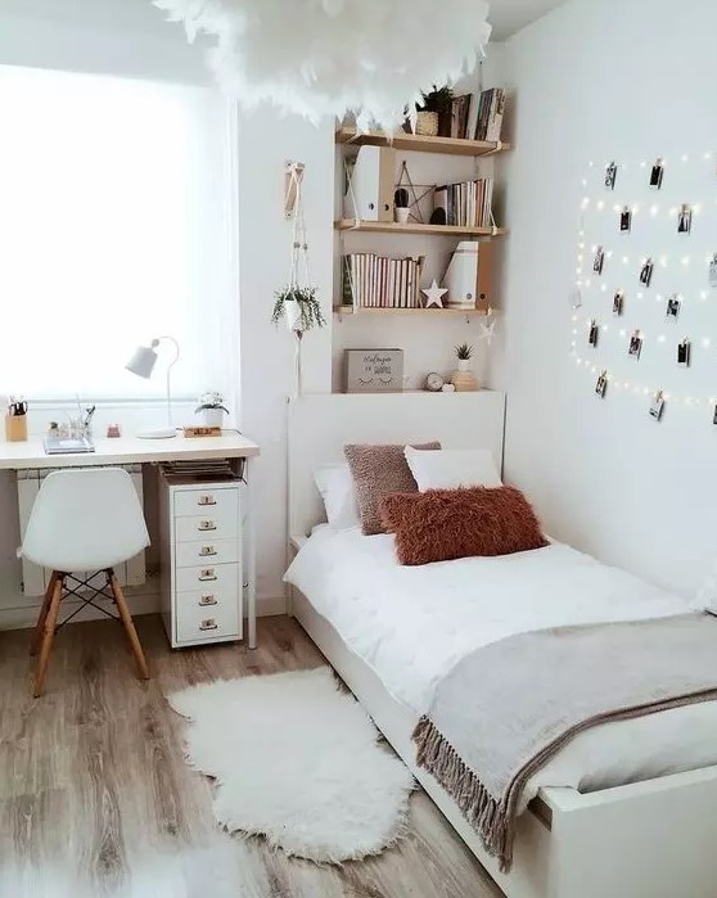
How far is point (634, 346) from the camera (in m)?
3.23
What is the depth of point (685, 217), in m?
2.94
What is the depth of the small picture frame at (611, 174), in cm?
332.2
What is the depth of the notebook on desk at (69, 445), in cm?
340.0
